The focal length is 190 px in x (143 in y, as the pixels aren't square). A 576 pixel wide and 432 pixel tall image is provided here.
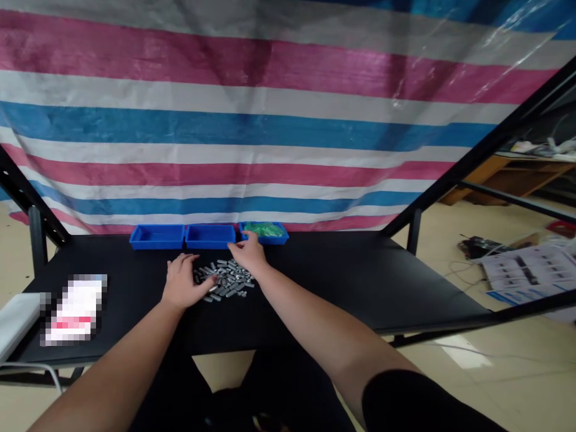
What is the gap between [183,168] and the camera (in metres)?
0.398

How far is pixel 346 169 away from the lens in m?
0.595

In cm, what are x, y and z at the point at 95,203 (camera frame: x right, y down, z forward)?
(-49.2, -4.6, 38.3)

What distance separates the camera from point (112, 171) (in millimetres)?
335

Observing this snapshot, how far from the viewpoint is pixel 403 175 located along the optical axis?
75.5 centimetres

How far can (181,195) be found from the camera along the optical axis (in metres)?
0.455

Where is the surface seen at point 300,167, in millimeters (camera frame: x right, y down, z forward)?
(27, -165, 540)

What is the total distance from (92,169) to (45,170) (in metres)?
0.131

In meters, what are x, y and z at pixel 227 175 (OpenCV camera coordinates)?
(-0.147, -0.135, 0.465)

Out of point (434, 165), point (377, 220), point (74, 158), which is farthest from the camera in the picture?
point (377, 220)

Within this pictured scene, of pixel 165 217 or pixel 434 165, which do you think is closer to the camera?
pixel 165 217

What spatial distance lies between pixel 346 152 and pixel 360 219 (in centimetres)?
40.0

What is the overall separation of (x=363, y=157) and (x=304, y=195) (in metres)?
0.181

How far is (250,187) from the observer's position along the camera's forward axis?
530mm

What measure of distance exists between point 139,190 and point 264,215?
0.384 m

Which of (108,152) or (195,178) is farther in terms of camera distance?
(195,178)

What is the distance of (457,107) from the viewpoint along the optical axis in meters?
0.574

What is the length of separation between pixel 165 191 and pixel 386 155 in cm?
57.7

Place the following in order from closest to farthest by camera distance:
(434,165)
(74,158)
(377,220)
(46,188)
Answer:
1. (74,158)
2. (46,188)
3. (434,165)
4. (377,220)

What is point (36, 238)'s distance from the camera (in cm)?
32.5

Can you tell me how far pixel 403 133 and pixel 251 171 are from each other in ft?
1.231

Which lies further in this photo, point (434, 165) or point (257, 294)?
point (434, 165)

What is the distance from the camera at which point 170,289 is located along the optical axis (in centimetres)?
35.8
